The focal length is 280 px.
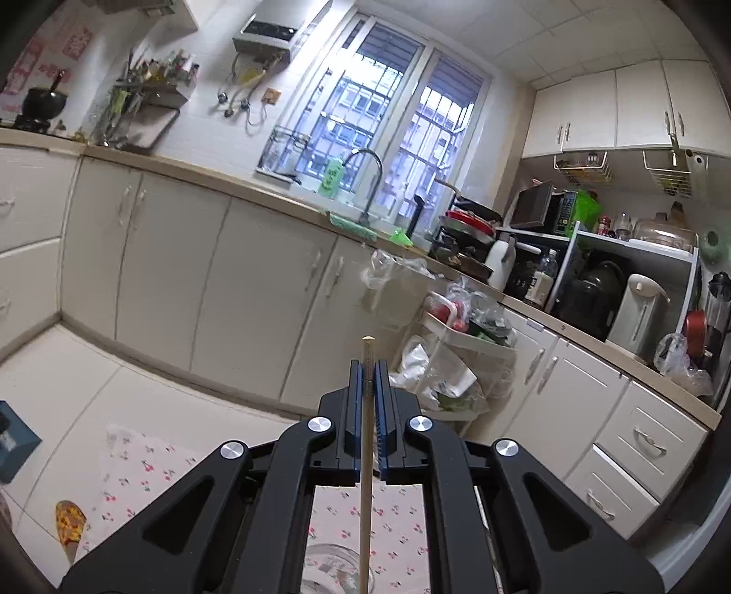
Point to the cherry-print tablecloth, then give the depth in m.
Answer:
(151,462), 0.229 m

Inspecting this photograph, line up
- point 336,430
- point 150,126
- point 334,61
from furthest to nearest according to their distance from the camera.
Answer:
point 334,61
point 150,126
point 336,430

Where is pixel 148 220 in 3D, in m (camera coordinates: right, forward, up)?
(-0.726, 0.722, 0.258)

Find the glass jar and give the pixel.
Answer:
(340, 568)

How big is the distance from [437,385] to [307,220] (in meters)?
0.658

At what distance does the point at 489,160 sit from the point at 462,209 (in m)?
0.472

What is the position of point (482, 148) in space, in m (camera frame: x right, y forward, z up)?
(0.724, 1.438, 0.910)

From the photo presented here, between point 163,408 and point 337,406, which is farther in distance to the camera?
point 163,408

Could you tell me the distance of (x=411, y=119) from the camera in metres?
1.449

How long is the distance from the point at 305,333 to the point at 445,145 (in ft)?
4.674

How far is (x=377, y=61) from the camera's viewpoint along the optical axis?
1.300 metres

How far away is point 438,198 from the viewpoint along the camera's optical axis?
5.100 ft

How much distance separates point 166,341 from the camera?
0.855 meters

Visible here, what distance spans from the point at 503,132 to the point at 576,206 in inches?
30.75

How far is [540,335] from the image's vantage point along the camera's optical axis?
865 mm

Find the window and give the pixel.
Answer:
(392, 114)

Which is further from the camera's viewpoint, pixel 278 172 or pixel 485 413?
pixel 278 172

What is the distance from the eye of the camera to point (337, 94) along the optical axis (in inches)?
51.70

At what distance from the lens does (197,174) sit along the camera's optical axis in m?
0.727

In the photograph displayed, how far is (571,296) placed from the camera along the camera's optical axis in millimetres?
938
